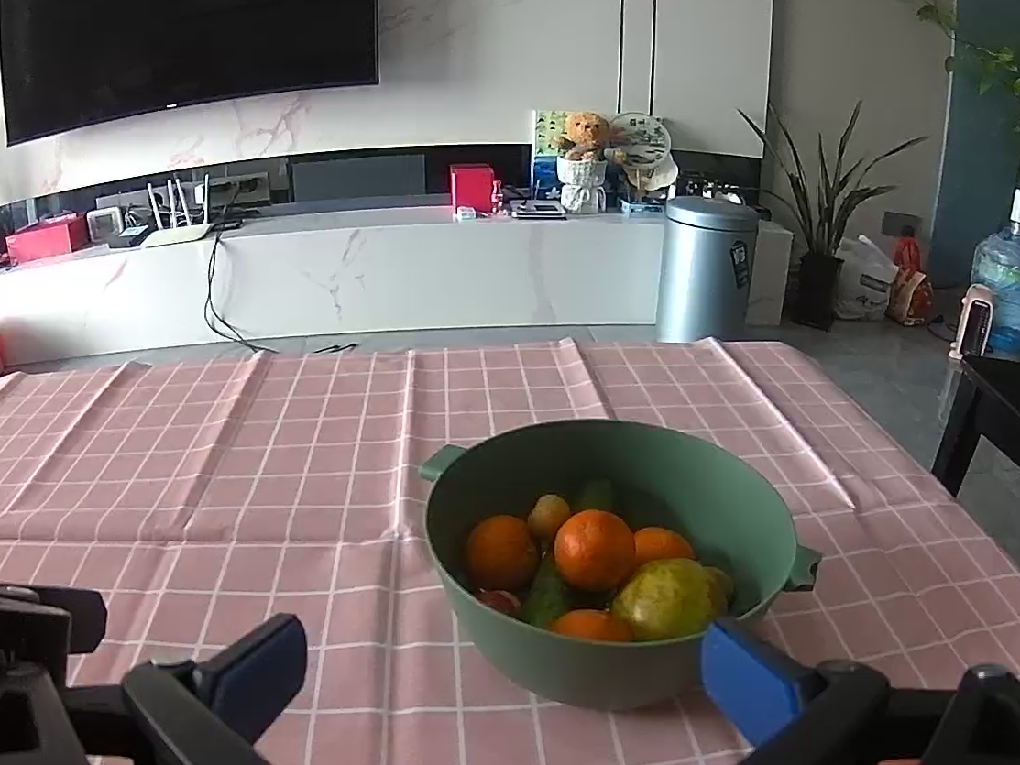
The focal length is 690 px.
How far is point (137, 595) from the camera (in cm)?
39.7
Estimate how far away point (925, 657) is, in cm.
35.2
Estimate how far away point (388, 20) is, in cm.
163.6
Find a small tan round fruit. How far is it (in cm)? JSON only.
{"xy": [550, 510], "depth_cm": 38.4}
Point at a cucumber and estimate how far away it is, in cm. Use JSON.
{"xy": [550, 597], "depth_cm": 35.8}
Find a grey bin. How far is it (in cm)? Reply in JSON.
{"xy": [707, 234], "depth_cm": 157.6}
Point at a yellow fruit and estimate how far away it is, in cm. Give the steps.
Location: (666, 597)
Edge pixels: (611, 606), (712, 593)
Size in the image = √((712 - 611)² + (606 - 593)²) = 102 px
True size ≈ 5.2 cm
Depth = focal length × true size / size in the image = 690 × 5.2 / 102 = 35.2 cm
